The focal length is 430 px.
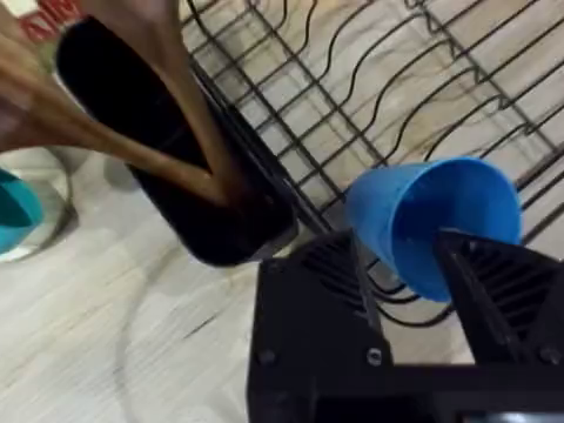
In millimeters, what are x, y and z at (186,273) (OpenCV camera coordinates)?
(-72, 47, 326)

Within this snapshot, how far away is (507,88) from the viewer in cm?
34.5

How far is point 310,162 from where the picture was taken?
1.102 ft

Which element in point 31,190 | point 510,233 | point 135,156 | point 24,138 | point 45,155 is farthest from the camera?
point 45,155

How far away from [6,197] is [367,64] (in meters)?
0.28

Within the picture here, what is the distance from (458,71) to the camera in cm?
34.8

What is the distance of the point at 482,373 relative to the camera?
0.351 ft

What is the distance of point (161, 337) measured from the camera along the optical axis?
318 millimetres

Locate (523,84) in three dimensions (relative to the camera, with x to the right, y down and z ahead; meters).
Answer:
(0.198, -0.105, 0.345)

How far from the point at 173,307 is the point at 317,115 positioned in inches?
7.32

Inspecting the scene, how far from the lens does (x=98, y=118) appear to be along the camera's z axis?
231 millimetres

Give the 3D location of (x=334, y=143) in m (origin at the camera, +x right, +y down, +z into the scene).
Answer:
(0.042, -0.054, 0.339)

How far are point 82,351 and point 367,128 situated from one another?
273 millimetres

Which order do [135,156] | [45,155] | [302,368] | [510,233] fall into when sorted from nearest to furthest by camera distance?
[302,368] → [135,156] → [510,233] → [45,155]

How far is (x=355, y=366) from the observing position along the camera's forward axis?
0.11 meters

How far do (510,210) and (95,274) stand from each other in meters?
0.29

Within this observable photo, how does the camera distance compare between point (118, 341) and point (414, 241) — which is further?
point (118, 341)

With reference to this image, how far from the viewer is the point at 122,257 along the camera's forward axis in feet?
1.08

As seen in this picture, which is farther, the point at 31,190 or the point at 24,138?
the point at 31,190

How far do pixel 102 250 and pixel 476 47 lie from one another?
34.2 centimetres

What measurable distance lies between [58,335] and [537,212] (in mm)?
376

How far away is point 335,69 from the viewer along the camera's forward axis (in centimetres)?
35.1
